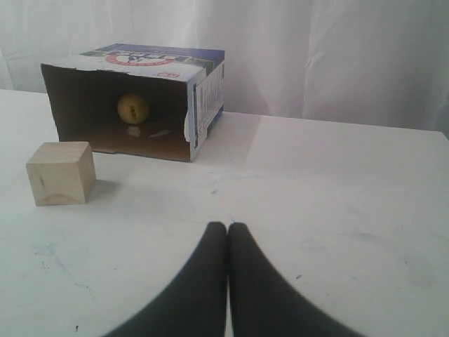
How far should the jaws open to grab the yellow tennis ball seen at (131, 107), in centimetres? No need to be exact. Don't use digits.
Six centimetres

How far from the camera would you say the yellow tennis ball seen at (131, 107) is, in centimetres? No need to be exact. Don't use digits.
Sixty-five centimetres

